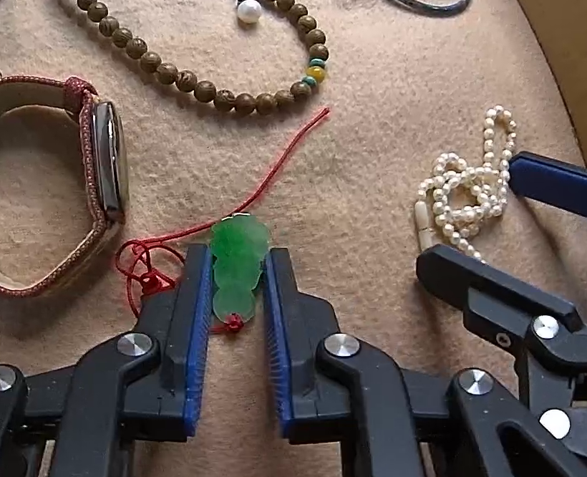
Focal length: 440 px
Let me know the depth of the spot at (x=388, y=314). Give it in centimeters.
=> 13.9 cm
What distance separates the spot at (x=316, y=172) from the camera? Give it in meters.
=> 0.139 m
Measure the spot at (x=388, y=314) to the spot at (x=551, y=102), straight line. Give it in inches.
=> 5.5 in
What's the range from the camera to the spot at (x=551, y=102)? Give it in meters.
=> 0.186 m
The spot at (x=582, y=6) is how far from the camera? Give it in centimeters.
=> 15.2 cm
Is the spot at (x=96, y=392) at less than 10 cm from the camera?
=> Yep
